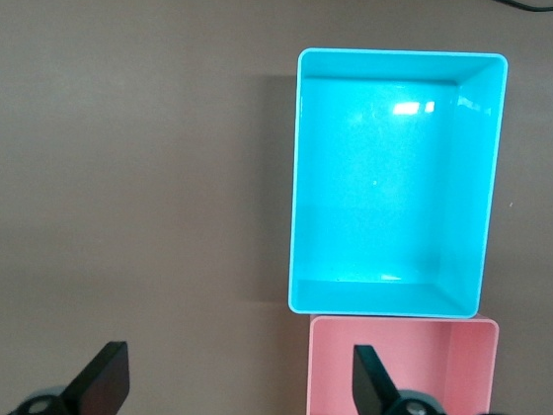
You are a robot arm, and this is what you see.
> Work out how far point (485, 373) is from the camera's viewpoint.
0.513m.
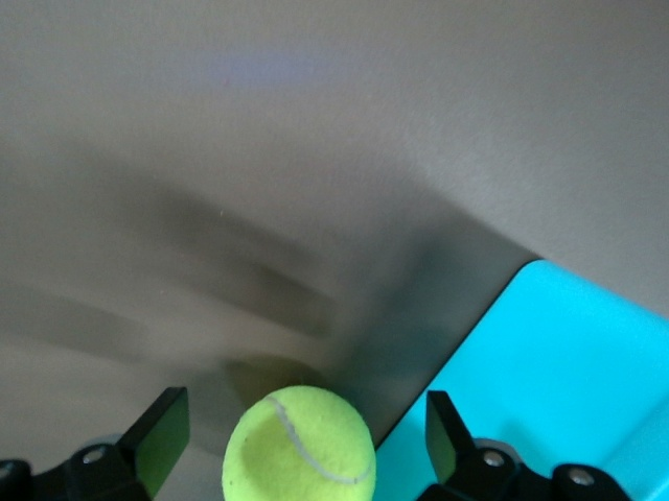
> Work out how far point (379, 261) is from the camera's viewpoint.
0.185m.
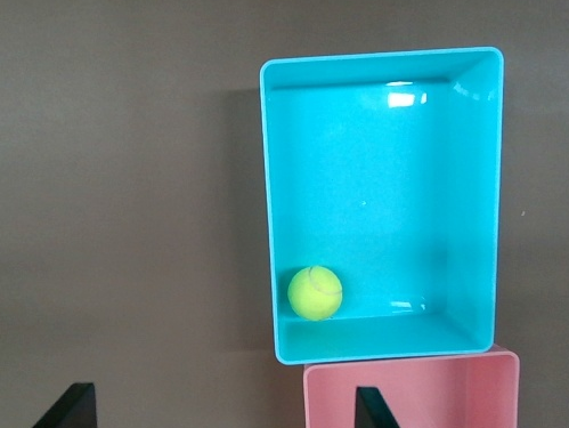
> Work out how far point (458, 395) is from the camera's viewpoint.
0.603m.
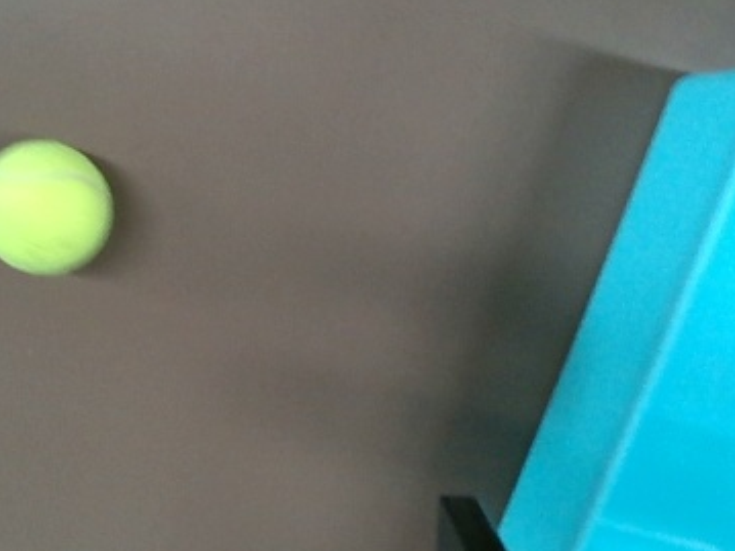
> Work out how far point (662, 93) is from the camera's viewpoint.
0.449m.
